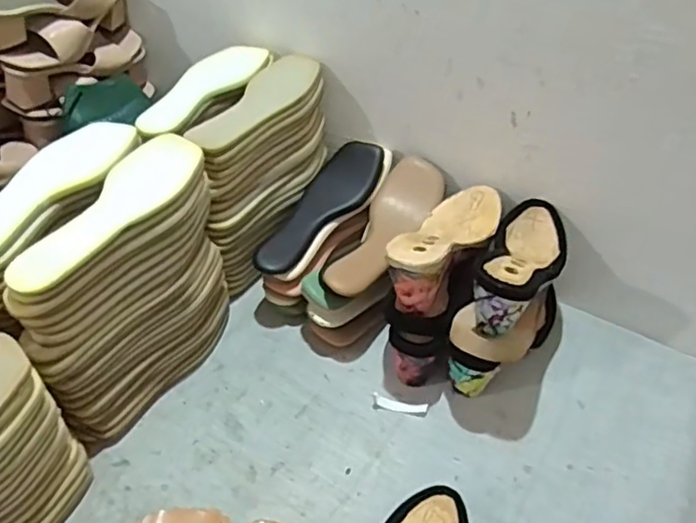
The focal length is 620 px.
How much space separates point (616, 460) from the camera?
26.62 inches

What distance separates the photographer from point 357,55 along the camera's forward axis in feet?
2.572

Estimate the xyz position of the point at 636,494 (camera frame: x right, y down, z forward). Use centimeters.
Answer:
(29.2, 23.6, 64.7)

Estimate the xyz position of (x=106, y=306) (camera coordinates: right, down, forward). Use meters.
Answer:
(-0.235, 0.043, 0.596)

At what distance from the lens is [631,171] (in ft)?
2.314

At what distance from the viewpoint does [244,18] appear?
0.871m

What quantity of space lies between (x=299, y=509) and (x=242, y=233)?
0.339 metres

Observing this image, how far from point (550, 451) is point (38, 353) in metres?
0.532

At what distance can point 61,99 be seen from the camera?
35.27 inches

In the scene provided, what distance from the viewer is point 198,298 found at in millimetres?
710

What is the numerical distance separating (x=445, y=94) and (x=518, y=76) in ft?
0.307

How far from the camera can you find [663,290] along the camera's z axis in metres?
0.767

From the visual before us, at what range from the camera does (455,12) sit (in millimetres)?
686

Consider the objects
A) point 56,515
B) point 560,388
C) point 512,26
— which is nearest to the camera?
point 56,515

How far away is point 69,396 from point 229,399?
7.52 inches

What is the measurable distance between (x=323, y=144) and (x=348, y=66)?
0.387 feet

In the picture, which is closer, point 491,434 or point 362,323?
point 491,434

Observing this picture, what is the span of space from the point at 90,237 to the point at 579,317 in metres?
0.602

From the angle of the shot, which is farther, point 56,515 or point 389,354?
point 389,354

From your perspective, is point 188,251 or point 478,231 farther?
point 478,231

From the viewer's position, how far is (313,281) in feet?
2.466

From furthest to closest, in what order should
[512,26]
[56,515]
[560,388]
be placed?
[560,388]
[512,26]
[56,515]

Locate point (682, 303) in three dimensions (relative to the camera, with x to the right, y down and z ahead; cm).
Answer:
(39.8, 5.0, 76.3)
